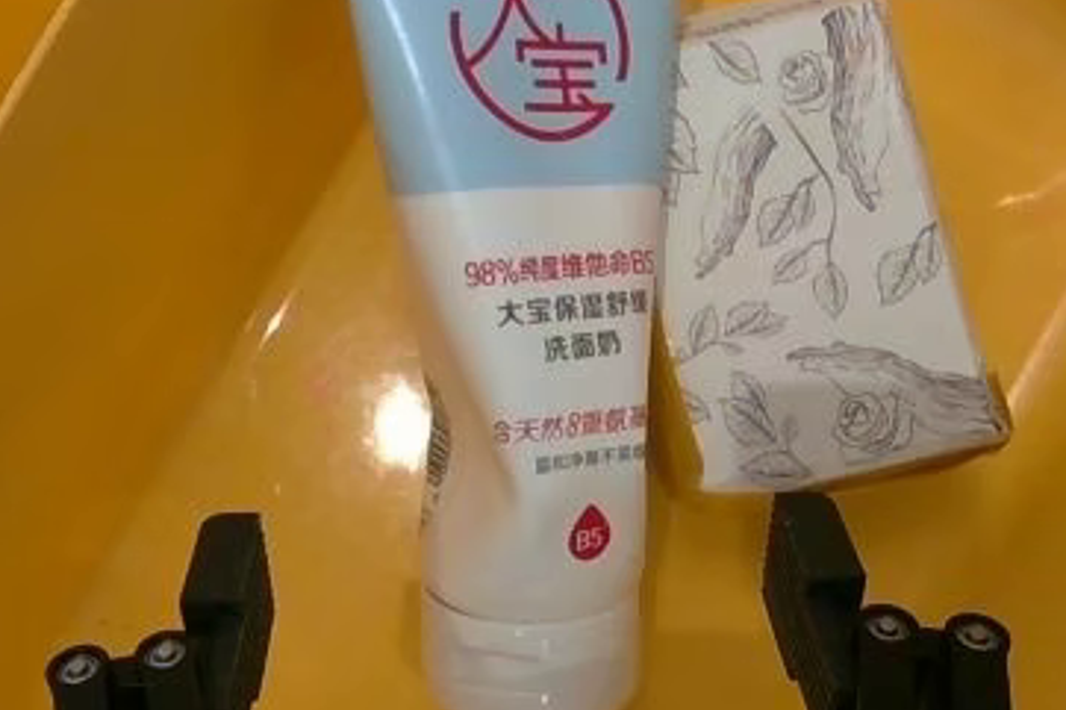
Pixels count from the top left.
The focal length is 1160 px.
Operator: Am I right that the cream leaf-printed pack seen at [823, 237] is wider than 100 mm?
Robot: no
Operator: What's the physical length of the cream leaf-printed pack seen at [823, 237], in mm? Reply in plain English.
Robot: In real life, the cream leaf-printed pack seen at [823, 237] is about 91 mm long.
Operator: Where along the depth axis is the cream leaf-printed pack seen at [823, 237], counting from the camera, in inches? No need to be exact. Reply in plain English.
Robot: From the viewpoint of this photo, the cream leaf-printed pack seen at [823, 237] is 9 in away.
